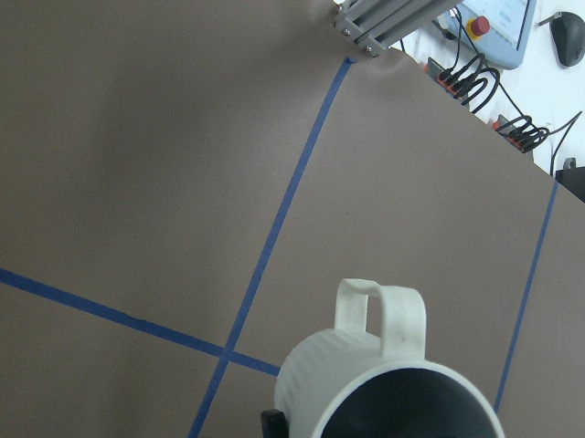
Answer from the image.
Relative to the camera, the surface at (391, 366) sits at a depth of 7.2 inches.
The distance from the camera to the surface at (363, 217) comes out to 19.3 inches.
Straight-line distance, the surface at (66, 72) to the surface at (363, 217): 12.9 inches.
The direct distance between the surface at (345, 146) and the surface at (391, 366) works out to 13.2 inches.
As far as I can tell, the surface at (39, 332) is 13.5 inches from the camera.
The image puts the surface at (345, 146) at a depth of 19.0 inches.
Seen from the camera, the surface at (520, 380) lies at a depth of 23.6 inches.
The depth of the surface at (66, 72) is 14.2 inches.
